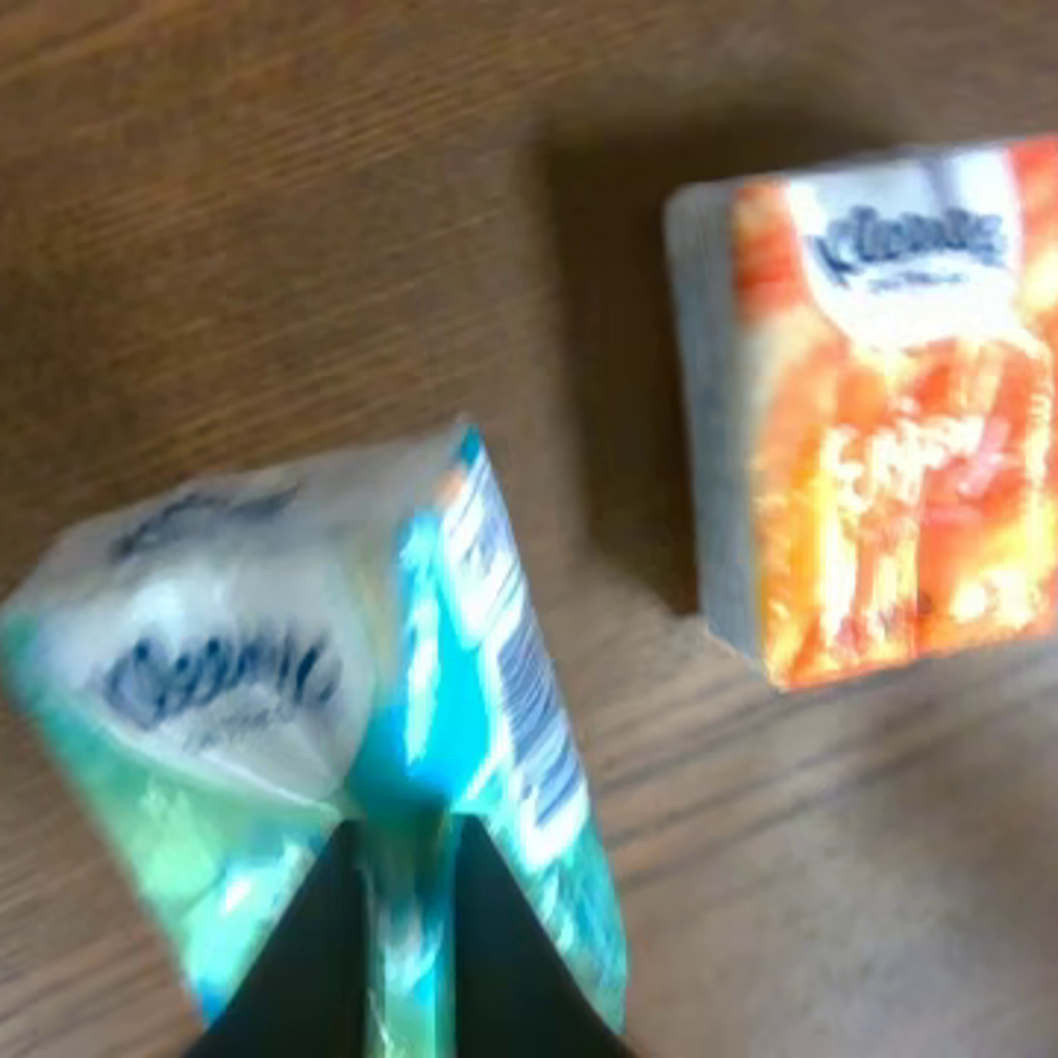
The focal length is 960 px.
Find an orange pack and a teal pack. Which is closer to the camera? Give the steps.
Orange pack: pixel (874, 274), depth ≈ 13.2 cm
Teal pack: pixel (268, 645), depth ≈ 9.2 cm
Compare the depths: 9.2 < 13.2
Closer to the camera: teal pack
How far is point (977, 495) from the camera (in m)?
0.144
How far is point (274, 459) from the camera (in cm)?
15.2
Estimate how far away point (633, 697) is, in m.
0.175
